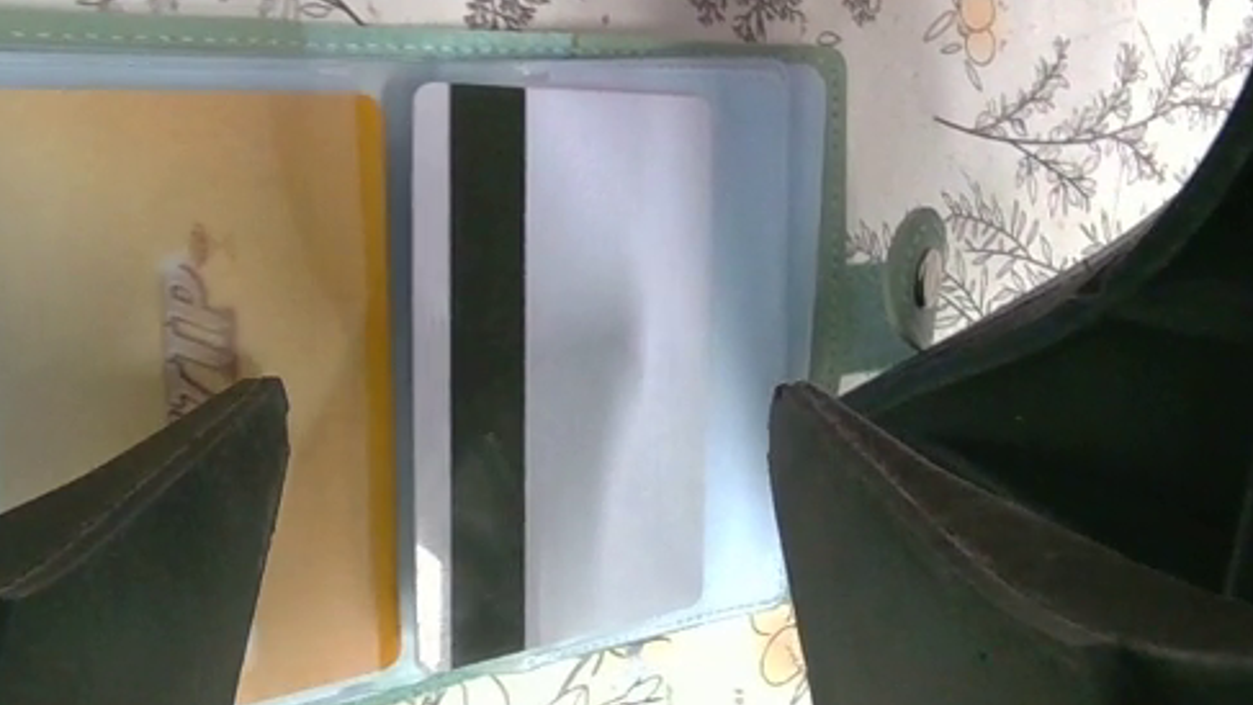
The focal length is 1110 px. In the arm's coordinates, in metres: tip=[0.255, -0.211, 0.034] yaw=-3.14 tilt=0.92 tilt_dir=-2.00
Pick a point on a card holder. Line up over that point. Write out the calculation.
Card holder: at (490, 230)
Going straight down, the gripper lands at: (470, 384)
Offset right in the image ≈ 0.003 m
Offset up in the image ≈ 0.023 m
Image right, in the arm's axes = (cos(yaw), sin(yaw)) = (cos(-3.14), sin(-3.14)) = (-1.000, -0.002)
Image up, in the arm's axes = (-sin(yaw), cos(yaw)) = (0.002, -1.000)
Move = offset right × image right + offset up × image up = 0.003 × (-1.000, -0.002) + 0.023 × (0.002, -1.000) = (-0.003, -0.023) m
Goal = tip + move = (0.255, -0.211) + (-0.003, -0.023) = (0.252, -0.234) m
Distance to move = √((-0.003)² + (-0.023)²) = 0.023 m
Already lined up (within 0.02 m)? 0.023 ≥ 0.02, so no
